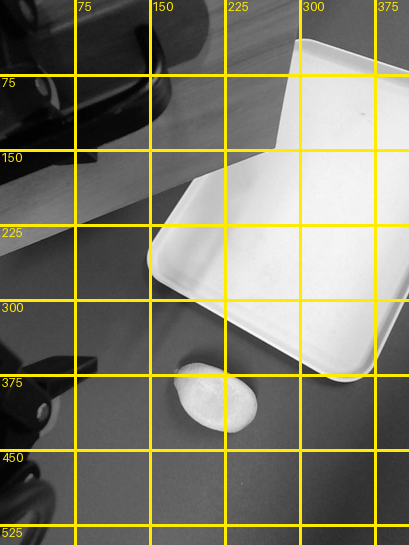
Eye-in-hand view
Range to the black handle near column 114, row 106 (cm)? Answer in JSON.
{"estimate_cm": 10.7}
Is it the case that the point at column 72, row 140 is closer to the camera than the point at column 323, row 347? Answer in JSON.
{"estimate": true}
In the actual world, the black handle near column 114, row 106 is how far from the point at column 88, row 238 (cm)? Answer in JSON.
{"estimate_cm": 32.2}
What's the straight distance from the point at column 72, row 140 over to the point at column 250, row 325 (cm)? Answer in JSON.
{"estimate_cm": 28.2}
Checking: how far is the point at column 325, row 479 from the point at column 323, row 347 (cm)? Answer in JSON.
{"estimate_cm": 12.5}
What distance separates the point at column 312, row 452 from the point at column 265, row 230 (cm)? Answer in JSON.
{"estimate_cm": 23.7}
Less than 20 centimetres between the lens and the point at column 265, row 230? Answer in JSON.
{"estimate": false}
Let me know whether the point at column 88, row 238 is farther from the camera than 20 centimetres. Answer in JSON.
{"estimate": true}
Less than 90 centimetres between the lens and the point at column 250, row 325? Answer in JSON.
{"estimate": true}
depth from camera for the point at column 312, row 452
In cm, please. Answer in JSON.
{"estimate_cm": 32.0}
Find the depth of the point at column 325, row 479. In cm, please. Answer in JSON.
{"estimate_cm": 31.3}
